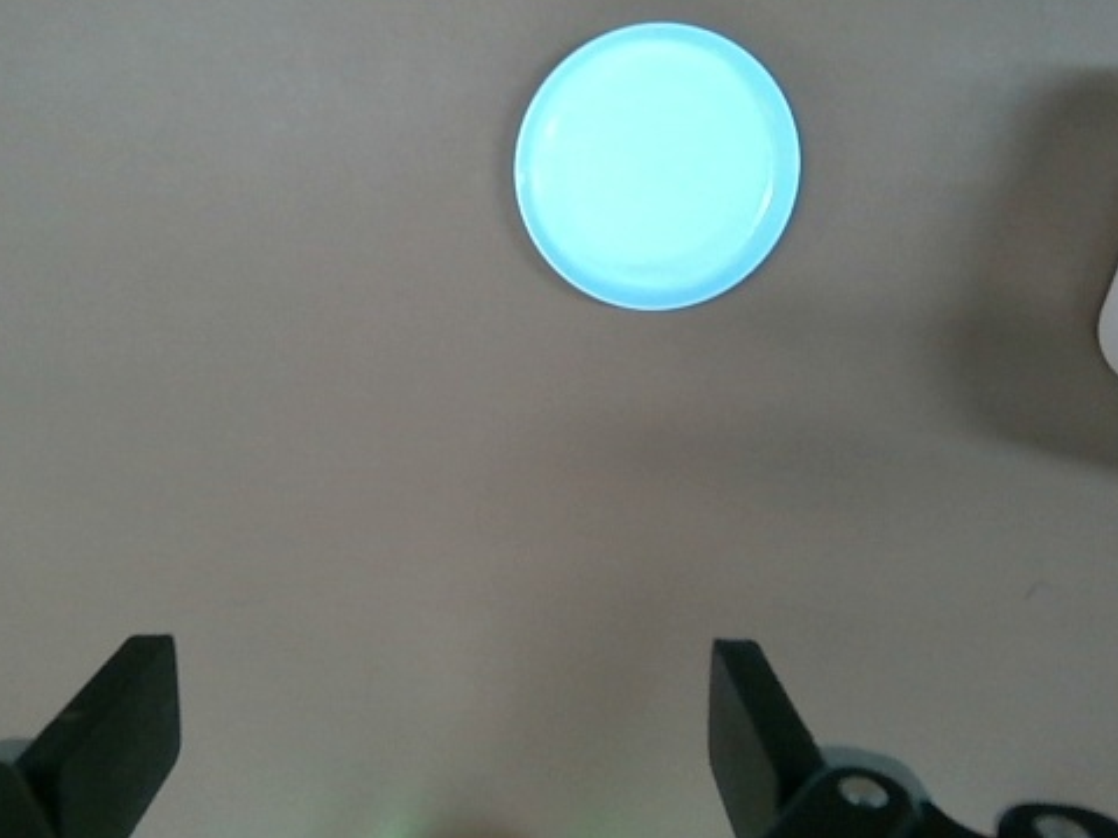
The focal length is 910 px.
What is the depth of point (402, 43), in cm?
60.7
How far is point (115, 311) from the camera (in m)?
0.657
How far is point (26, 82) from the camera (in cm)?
62.8
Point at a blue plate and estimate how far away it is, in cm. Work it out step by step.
Pixel: (657, 162)
Endpoints: (658, 24), (658, 309)
Span in the image = 309 − 24 = 285 px
Actual span ≈ 18.5 cm
Depth = focal length × actual span / span in the image = 910 × 18.5 / 285 = 59.1 cm
